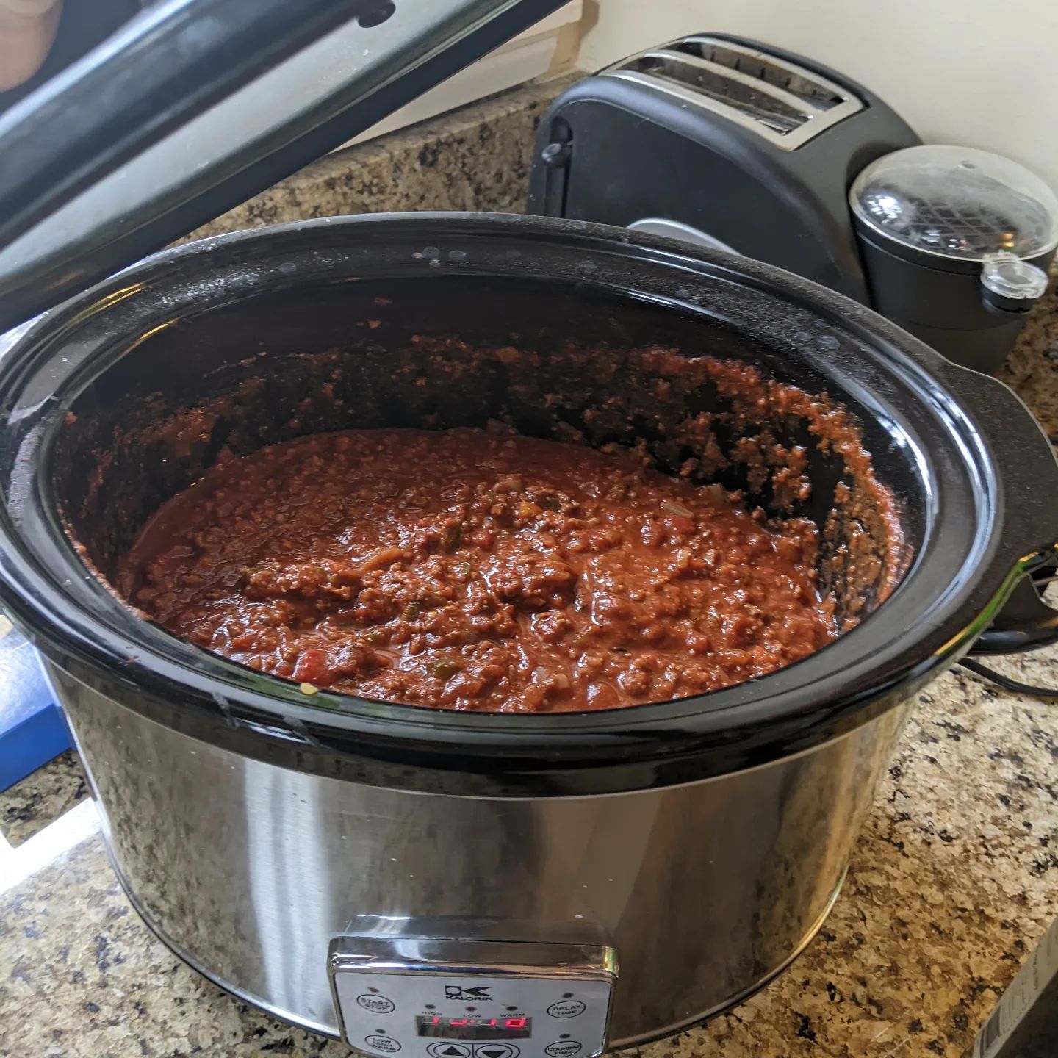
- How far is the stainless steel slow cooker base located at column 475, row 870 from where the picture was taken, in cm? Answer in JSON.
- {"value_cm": 57.7}
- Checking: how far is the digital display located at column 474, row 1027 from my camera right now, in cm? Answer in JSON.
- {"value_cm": 61.2}
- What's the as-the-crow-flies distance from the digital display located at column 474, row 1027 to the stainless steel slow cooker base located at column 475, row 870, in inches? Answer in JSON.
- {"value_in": 3.0}
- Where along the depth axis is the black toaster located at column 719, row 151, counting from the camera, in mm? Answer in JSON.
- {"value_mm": 865}
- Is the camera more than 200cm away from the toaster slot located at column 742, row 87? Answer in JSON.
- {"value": false}
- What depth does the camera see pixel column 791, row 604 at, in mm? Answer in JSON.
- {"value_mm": 790}
